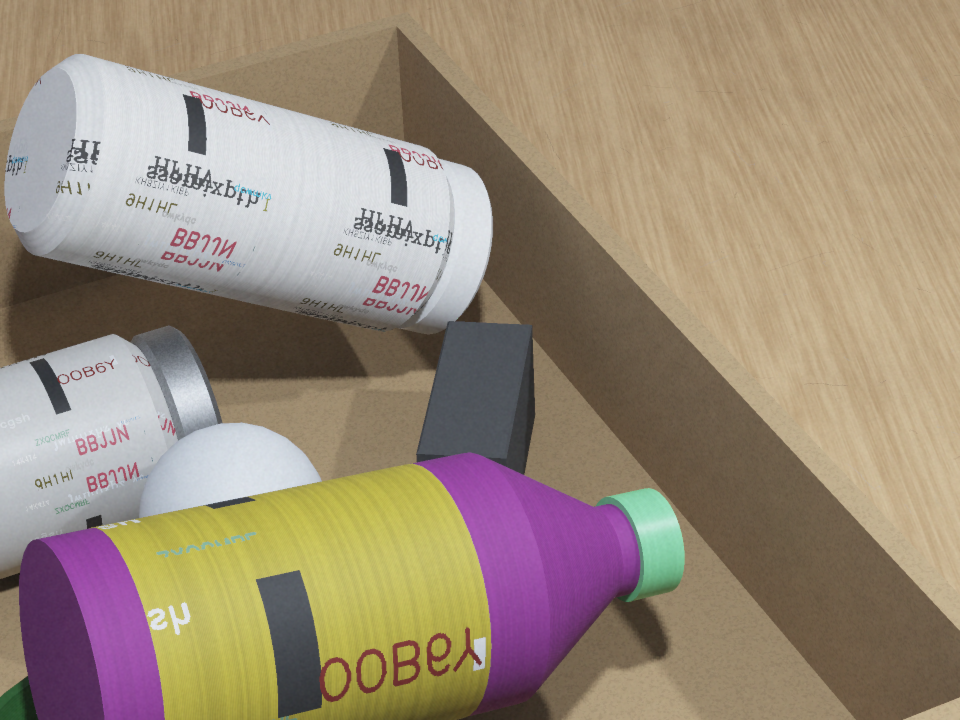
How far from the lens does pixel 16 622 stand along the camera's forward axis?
772 millimetres

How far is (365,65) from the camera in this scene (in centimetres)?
91.8

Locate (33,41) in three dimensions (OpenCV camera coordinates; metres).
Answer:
(-0.192, -0.137, 1.068)

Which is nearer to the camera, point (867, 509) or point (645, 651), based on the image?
point (867, 509)

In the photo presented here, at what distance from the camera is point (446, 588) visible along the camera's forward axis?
63.6 centimetres

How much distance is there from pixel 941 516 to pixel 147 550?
293 mm

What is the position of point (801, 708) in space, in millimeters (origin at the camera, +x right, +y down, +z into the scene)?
(94, 102, 729)

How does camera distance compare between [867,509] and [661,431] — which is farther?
[661,431]

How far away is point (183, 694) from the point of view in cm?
60.6

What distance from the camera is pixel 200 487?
28.46 inches

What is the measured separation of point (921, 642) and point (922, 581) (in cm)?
1.8

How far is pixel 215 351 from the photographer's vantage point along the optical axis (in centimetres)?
88.0

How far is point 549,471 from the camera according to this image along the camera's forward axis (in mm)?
820

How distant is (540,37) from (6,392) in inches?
14.51

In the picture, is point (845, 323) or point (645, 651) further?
point (845, 323)

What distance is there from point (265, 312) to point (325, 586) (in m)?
0.29

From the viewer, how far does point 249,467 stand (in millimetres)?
726
